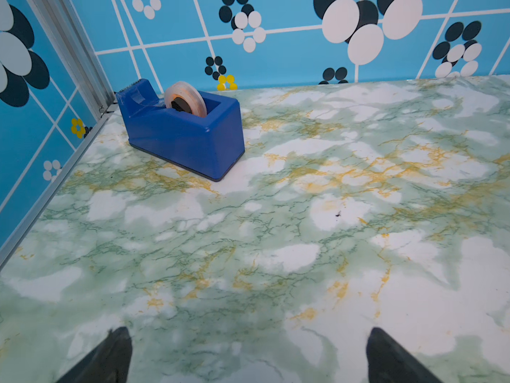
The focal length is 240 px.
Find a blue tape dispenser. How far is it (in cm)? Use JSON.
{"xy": [193, 136], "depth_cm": 26.2}
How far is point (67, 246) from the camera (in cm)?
26.8
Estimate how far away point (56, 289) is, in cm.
23.4
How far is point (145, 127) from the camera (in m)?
0.31
